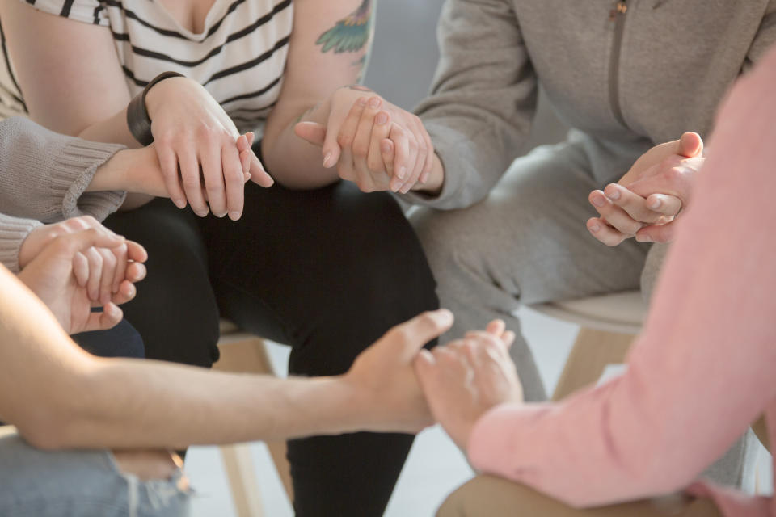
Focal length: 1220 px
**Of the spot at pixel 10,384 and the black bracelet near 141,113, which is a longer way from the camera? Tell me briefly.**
The black bracelet near 141,113 is farther.

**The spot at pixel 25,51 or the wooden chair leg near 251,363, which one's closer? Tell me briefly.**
The spot at pixel 25,51 is nearer.

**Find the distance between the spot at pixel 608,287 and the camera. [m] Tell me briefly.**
It's roughly 1.39 m from the lens.

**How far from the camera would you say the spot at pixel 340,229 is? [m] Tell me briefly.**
1.28 m, roughly.

